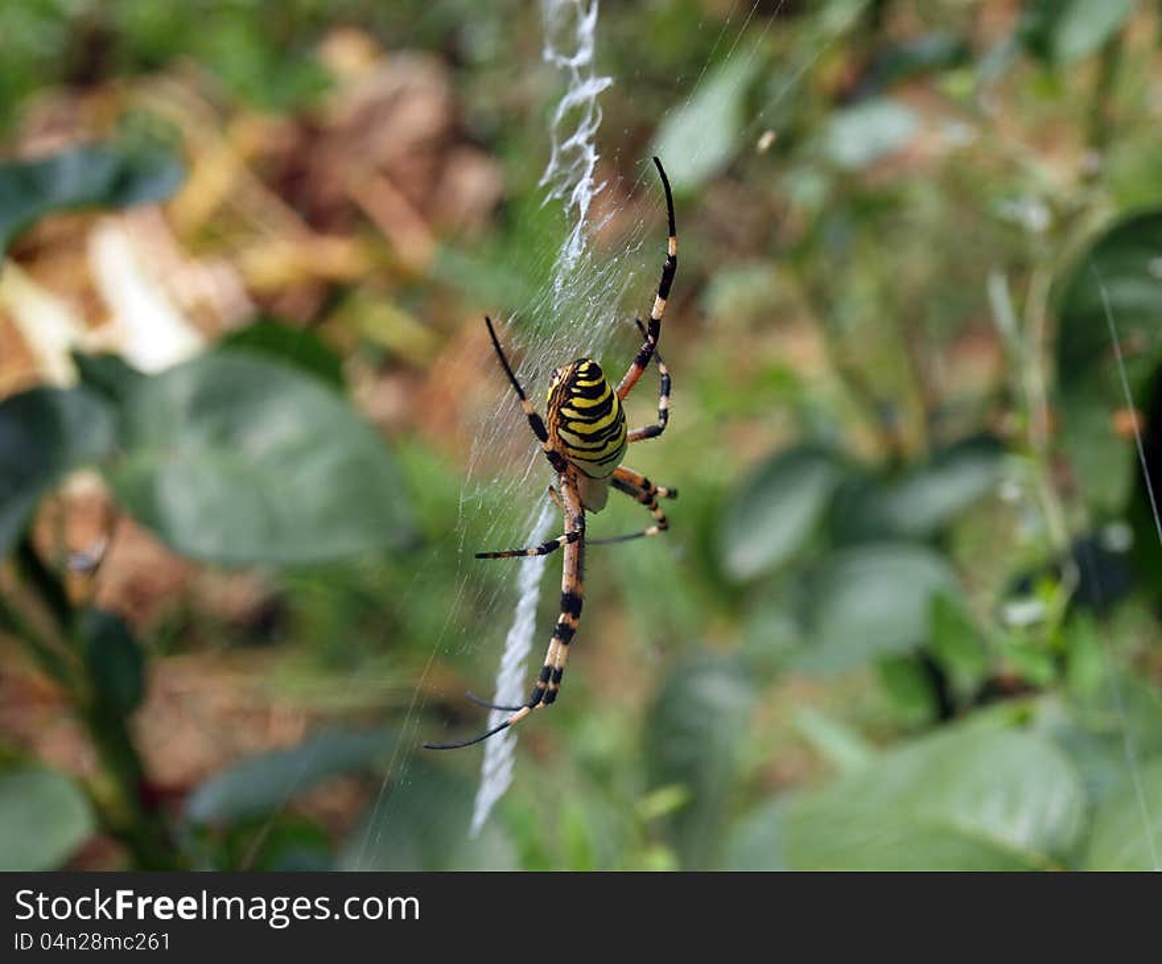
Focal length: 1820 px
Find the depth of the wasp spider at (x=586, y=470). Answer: 20.2 cm
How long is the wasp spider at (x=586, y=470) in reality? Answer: 6.4 cm
